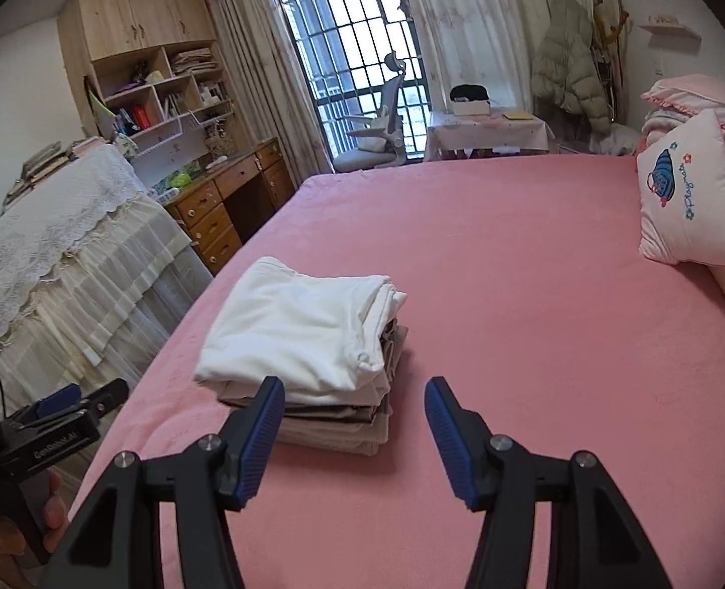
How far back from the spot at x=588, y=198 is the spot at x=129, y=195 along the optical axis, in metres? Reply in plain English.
Relative to the spot at x=588, y=198, the spot at x=129, y=195 is further back by 0.25 m.
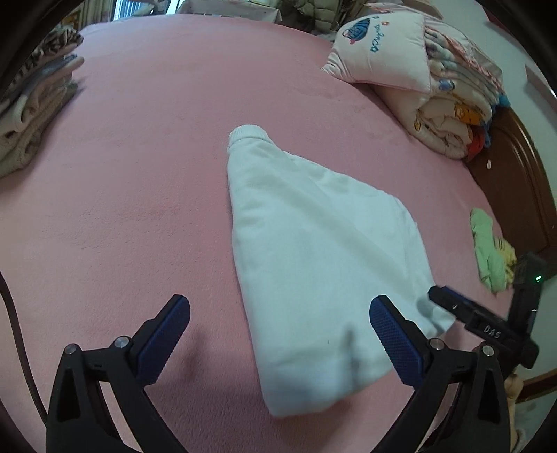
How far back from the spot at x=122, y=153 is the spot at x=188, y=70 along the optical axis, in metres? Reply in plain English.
Relative to the spot at x=122, y=153, the spot at x=188, y=70 is further back by 0.11 m.
